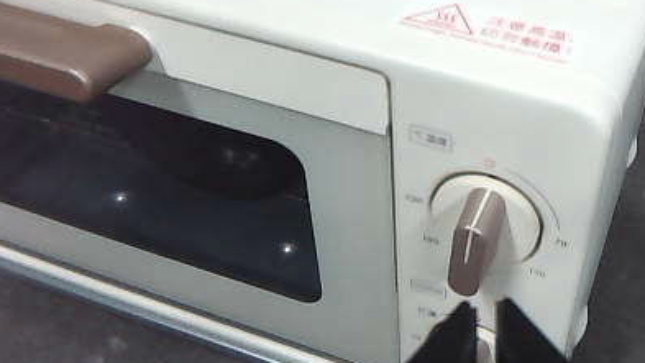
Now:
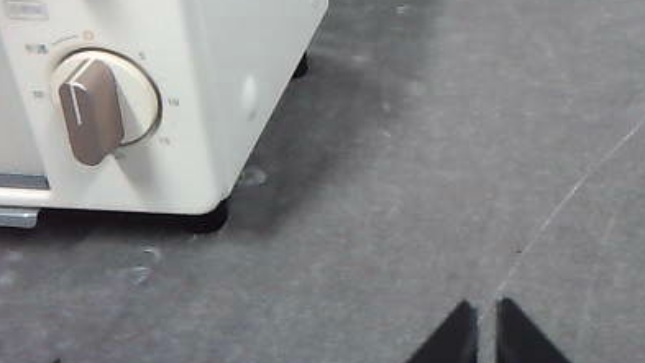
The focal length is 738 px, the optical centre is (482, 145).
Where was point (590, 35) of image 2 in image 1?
out of view
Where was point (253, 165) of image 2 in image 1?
hidden
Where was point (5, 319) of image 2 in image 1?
out of view
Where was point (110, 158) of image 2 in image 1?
out of view
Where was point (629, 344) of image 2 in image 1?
out of view
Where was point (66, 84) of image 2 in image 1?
out of view
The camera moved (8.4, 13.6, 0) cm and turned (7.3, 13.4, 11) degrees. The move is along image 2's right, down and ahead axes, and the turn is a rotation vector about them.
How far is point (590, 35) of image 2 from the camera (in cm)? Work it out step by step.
In image 1: out of view, so can't triangulate
Depth by eye: about 51.8 cm
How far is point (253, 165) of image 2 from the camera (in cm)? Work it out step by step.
In image 1: hidden, so can't triangulate
Depth by eye: about 36.7 cm
